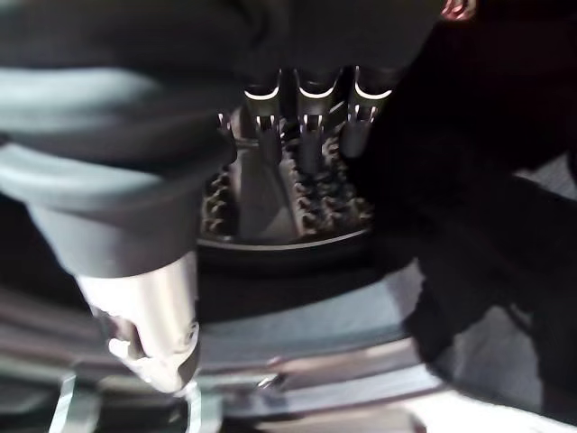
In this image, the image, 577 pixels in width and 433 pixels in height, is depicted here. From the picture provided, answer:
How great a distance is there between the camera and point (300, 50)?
64 mm

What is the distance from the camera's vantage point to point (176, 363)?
0.289ft

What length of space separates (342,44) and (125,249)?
6.5 centimetres

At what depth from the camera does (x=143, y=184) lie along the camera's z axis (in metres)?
0.051

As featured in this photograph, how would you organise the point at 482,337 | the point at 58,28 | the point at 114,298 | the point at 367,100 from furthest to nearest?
the point at 482,337
the point at 367,100
the point at 114,298
the point at 58,28

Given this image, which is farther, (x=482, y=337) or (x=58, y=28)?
(x=482, y=337)

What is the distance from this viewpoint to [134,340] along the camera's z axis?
0.077 metres

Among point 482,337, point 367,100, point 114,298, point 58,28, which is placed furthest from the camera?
point 482,337

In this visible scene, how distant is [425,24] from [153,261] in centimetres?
7.9

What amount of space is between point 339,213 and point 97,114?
14.5 centimetres

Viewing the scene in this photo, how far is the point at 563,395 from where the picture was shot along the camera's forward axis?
11.8 centimetres

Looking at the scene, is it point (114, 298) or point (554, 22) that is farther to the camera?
point (554, 22)

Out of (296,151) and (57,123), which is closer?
(57,123)

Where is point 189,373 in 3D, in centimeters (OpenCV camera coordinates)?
(-2.9, 4.8, 9.7)

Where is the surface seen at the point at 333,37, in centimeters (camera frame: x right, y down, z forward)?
(1.3, -4.2, 6.2)

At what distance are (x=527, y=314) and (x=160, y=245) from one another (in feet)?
0.531

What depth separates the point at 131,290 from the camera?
68 millimetres

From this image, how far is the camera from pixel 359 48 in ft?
0.215

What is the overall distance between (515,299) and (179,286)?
153 mm

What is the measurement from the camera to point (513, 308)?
0.135m

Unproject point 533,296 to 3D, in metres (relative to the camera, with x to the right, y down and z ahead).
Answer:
(0.120, 0.031, 0.132)

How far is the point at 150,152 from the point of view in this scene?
5.0 centimetres

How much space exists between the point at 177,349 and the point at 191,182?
55 millimetres
